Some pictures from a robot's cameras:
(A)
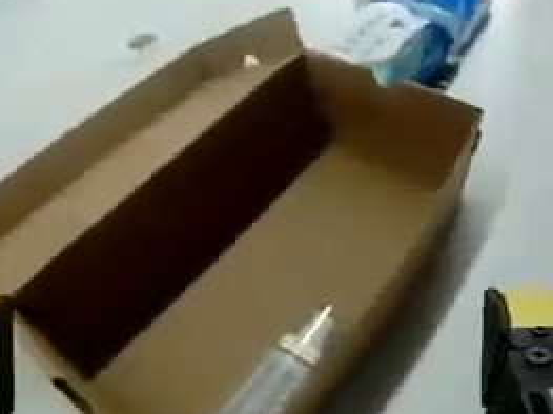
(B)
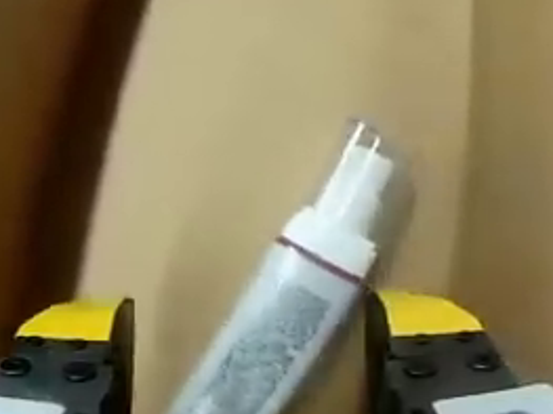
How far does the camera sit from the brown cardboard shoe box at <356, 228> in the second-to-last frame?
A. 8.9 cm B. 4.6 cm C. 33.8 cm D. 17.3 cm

C

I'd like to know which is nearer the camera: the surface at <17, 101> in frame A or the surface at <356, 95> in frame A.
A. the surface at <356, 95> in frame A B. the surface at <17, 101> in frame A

A

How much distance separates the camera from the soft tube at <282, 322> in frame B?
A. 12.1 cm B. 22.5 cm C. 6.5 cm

A

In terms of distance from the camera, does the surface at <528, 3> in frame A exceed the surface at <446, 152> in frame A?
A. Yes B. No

A

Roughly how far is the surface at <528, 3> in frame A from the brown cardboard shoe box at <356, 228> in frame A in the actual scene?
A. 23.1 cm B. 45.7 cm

B

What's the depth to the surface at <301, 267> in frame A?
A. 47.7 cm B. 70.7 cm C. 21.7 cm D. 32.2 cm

D

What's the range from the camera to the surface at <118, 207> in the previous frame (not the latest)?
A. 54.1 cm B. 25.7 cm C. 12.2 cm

B

